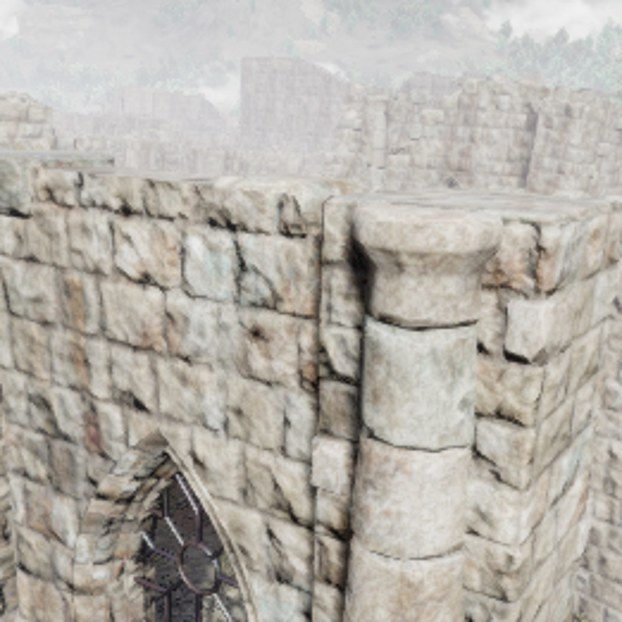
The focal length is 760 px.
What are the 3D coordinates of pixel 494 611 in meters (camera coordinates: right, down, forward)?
(0.99, 1.60, 3.93)

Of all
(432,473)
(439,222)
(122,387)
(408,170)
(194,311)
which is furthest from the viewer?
(408,170)

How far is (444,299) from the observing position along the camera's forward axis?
3547 mm

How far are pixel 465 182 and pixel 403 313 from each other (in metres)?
19.1

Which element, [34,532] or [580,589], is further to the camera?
[580,589]

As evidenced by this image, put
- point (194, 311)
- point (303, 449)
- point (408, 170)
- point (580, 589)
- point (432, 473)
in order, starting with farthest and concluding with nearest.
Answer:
1. point (408, 170)
2. point (580, 589)
3. point (194, 311)
4. point (303, 449)
5. point (432, 473)

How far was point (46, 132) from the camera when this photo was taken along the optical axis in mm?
18810

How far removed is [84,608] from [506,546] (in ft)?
14.1

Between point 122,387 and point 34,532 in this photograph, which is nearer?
point 122,387

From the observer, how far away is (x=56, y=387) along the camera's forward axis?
6.26 metres

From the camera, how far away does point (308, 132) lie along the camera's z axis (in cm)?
5768

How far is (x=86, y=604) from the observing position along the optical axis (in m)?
6.64

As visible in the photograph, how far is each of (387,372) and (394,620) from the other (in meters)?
1.36

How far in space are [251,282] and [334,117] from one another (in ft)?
173

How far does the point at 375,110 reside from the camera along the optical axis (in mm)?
28516

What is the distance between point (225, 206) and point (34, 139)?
604 inches

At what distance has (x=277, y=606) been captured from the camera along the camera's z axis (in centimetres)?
524

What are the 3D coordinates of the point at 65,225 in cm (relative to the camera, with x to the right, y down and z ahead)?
(-176, -62, 580)

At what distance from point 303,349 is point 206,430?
1.12m

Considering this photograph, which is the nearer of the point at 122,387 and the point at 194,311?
the point at 194,311

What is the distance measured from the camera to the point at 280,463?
16.3 ft

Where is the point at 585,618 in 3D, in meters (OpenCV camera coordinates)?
(4.11, 4.59, 10.88)

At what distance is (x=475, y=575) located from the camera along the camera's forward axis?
3.96 meters
